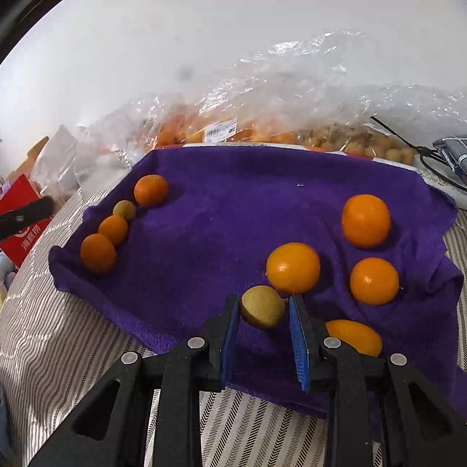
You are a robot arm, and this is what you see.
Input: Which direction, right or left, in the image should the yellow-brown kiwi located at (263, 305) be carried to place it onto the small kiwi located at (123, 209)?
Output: left
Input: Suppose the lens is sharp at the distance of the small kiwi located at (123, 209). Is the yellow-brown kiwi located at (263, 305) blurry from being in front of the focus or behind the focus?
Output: in front of the focus
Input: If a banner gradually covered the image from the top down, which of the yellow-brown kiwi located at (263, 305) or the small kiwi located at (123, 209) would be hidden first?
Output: the small kiwi
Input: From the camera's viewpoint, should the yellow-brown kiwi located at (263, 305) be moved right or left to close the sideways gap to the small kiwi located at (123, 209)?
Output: left
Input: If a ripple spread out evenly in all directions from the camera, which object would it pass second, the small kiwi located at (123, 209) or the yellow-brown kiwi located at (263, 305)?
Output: the small kiwi
